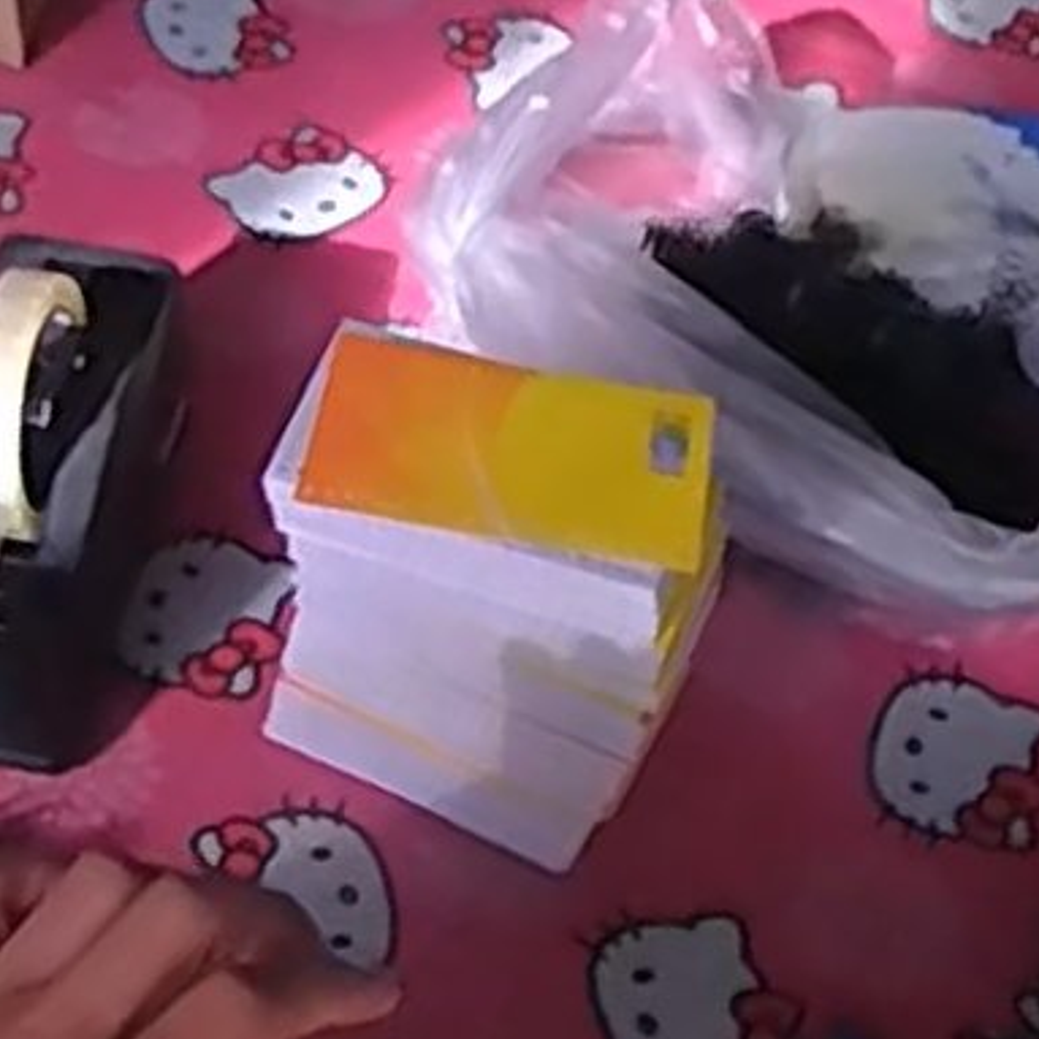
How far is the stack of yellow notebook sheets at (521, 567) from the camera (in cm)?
65.7
